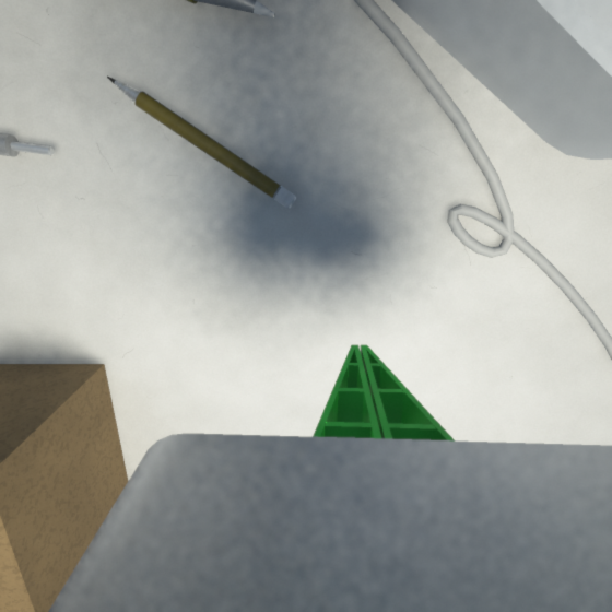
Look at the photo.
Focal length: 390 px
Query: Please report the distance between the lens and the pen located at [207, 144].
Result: Its depth is about 17.6 cm.
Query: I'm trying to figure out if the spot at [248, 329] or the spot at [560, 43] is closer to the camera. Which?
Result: The spot at [560, 43], I think.
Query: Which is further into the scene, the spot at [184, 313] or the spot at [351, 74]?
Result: The spot at [184, 313] is the farther one.
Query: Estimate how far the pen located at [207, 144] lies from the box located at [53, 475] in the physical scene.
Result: My estimate is 16.6 cm.
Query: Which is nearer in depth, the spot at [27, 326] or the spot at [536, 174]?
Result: The spot at [536, 174] is in front.
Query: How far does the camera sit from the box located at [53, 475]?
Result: It's 17.7 cm away.
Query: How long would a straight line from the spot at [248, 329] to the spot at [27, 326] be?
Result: Close to 12.2 cm.
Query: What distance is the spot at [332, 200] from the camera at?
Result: 19.0 cm from the camera.
